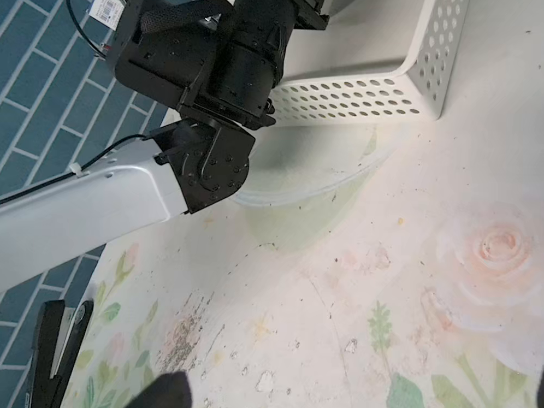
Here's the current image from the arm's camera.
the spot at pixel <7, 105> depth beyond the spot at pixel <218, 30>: 390 mm
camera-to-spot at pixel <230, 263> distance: 472 mm
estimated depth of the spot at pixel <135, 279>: 622 mm
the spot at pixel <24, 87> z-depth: 710 mm
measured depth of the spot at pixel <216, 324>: 452 mm
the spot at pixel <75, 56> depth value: 745 mm
